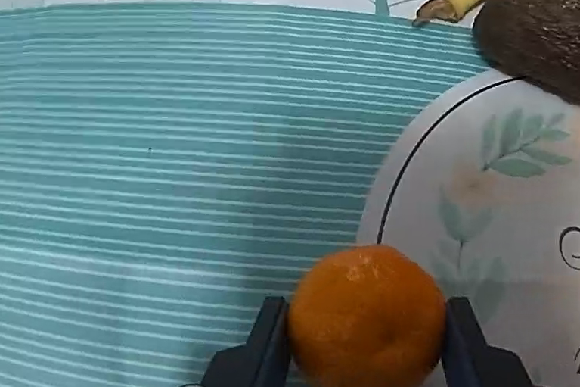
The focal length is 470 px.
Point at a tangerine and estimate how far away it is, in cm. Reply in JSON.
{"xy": [367, 324], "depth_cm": 9.9}
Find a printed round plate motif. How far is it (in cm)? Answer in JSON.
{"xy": [498, 211], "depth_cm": 15.8}
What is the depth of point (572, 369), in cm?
13.9
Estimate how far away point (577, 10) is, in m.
0.147
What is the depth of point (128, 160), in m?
0.146
